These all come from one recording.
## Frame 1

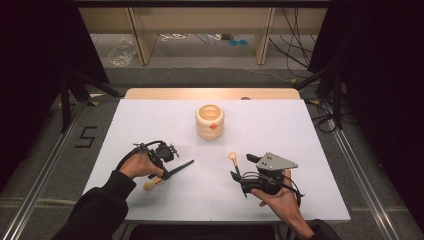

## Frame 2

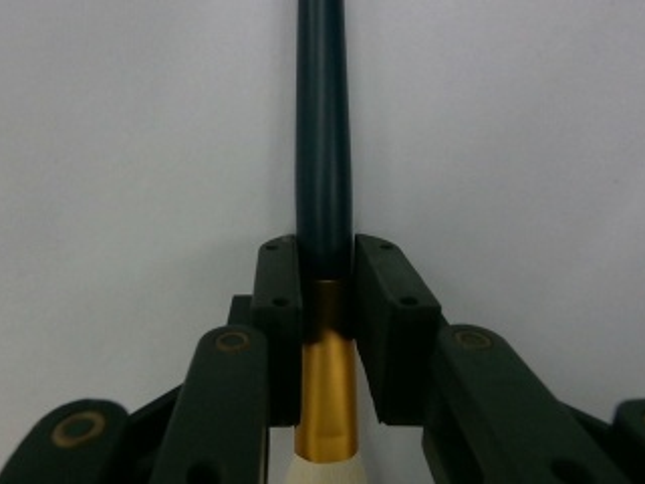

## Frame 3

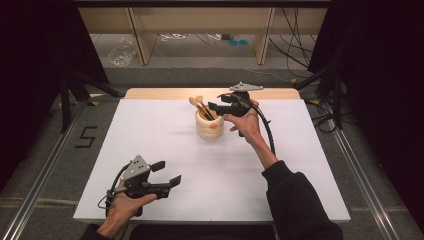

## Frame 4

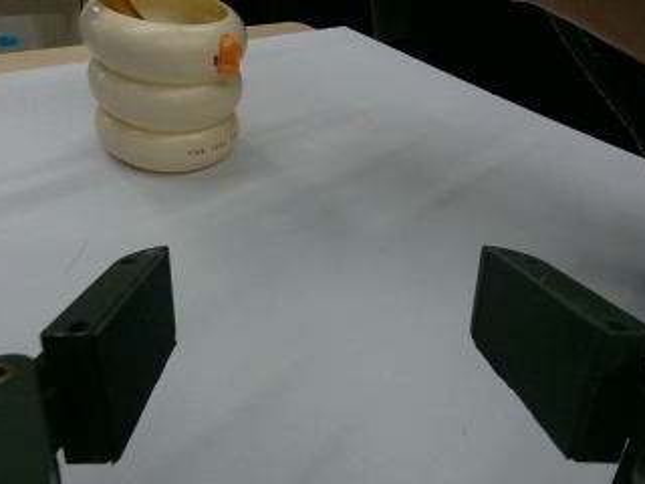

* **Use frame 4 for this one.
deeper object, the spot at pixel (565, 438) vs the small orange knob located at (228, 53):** The small orange knob located at (228, 53)
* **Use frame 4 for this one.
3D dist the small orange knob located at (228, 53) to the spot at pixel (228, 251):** 12.0 centimetres
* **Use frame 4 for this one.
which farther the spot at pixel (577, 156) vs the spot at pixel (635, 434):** The spot at pixel (577, 156)
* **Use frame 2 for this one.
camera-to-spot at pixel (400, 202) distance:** 10.8 centimetres
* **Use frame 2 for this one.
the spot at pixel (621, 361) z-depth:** 12.0 centimetres
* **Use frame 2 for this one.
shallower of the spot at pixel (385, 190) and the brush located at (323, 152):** The brush located at (323, 152)
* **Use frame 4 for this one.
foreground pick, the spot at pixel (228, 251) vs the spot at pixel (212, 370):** The spot at pixel (212, 370)
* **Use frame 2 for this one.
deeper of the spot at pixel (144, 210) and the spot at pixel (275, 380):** The spot at pixel (144, 210)
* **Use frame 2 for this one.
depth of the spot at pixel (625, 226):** 11.4 centimetres
